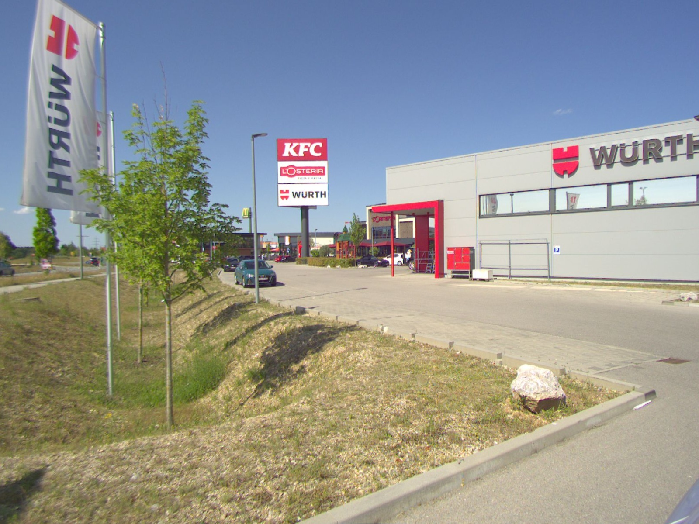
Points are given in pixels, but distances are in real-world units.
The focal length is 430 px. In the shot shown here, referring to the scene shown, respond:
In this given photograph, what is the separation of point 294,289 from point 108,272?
1163 centimetres

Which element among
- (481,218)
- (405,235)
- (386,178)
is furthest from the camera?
(405,235)

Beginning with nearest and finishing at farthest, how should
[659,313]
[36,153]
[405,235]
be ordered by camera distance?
[36,153] < [659,313] < [405,235]

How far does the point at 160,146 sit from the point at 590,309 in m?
11.0

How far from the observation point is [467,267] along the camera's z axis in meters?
23.3

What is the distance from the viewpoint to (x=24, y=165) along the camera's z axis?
8562mm

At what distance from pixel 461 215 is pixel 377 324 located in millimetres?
15946

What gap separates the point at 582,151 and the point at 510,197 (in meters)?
3.91

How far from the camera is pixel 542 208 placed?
21.2 meters

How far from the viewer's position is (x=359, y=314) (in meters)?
12.2

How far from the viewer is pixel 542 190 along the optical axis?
21240 mm

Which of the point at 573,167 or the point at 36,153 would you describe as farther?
the point at 573,167

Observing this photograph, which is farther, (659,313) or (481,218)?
(481,218)

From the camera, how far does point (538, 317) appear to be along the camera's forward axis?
10679 mm

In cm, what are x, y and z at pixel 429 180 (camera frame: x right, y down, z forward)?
(477, -462, 2543)

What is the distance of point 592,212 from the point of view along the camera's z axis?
19637 millimetres

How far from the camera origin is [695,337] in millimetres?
7836

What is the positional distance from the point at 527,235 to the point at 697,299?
10313mm

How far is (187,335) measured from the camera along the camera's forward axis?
15.4 meters

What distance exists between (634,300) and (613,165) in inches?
344

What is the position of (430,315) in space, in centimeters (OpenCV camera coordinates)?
(221, 140, 1179)

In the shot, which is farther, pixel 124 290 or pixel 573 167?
pixel 124 290

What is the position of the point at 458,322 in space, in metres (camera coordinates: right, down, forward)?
(2.68, 1.42, 10.48)
